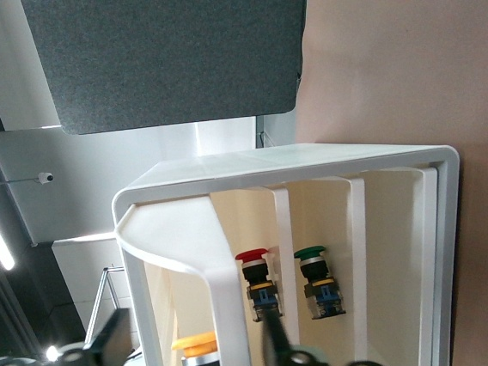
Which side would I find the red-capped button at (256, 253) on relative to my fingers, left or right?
right
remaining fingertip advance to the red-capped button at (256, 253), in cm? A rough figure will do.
21
